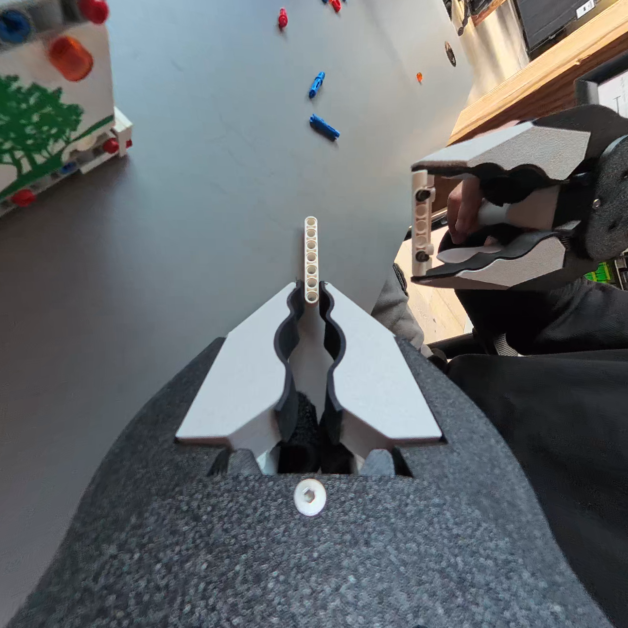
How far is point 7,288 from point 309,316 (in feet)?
0.390

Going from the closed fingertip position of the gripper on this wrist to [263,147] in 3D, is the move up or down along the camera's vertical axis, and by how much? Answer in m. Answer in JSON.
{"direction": "up", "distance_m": 0.082}

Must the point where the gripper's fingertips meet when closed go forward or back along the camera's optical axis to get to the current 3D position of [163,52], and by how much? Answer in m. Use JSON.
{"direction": "back", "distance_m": 0.029}

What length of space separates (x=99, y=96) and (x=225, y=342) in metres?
0.079

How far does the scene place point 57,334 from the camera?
0.087 m

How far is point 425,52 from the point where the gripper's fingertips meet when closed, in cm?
38.4

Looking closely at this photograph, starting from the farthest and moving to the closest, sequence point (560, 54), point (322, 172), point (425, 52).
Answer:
point (560, 54) → point (425, 52) → point (322, 172)

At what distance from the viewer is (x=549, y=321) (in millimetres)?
340

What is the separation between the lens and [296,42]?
0.182m

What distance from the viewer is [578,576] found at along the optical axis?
0.602ft

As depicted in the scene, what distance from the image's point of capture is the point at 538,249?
0.531 feet

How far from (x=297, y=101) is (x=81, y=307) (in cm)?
17.6

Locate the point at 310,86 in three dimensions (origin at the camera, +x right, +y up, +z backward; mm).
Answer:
(-2, 159, -184)

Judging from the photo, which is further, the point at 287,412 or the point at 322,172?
the point at 322,172

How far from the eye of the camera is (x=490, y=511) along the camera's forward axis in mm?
51

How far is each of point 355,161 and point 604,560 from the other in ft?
1.107

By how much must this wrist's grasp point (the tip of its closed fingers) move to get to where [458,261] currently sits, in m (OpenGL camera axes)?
(0.101, 0.023, -0.032)

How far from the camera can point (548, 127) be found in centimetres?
14.0

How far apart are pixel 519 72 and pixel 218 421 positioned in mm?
933

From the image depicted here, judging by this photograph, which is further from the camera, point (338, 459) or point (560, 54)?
point (560, 54)

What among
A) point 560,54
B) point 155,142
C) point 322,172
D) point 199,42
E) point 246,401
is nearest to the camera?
point 246,401

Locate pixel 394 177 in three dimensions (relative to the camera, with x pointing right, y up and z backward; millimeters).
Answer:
(73, 124, -238)

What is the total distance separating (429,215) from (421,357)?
3.65 inches

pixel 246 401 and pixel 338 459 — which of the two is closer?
pixel 246 401

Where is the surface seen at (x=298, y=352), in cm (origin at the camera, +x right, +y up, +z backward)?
(-0.9, -2.1, -14.7)

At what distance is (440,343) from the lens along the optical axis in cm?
54.7

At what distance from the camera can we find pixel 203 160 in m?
0.128
